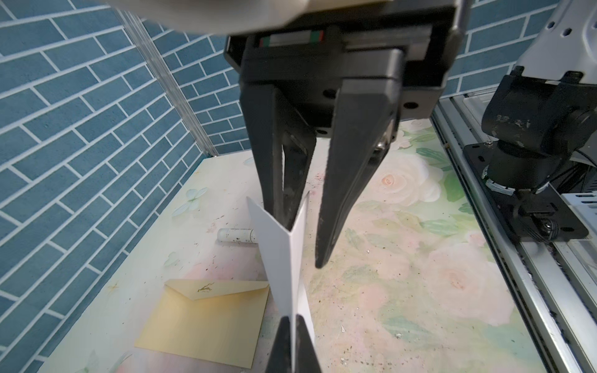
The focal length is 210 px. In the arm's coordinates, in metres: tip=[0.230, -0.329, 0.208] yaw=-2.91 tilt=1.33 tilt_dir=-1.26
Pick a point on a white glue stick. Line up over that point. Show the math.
White glue stick: pixel (237, 235)
Where the gripper would land: (288, 325)
Gap right in the picture ≈ -0.161 m
Gap up in the picture ≈ 0.235 m
Picture right, in the arm's axes = (cos(yaw), sin(yaw)) = (cos(-2.91), sin(-2.91)) = (-0.973, -0.230)
Picture up, in the arm's axes = (-sin(yaw), cos(yaw)) = (0.230, -0.973)
Move = gap right × picture right + gap up × picture up = -0.161 × (-0.973, -0.230) + 0.235 × (0.230, -0.973) = (0.211, -0.192) m
New position = tip + move = (0.230, -0.329) + (0.211, -0.192) = (0.441, -0.521) m
Length of the move = √(0.211² + (-0.192)²) = 0.285 m
Lined up to begin with (within 0.02 m)? 0.285 ≥ 0.02, so no
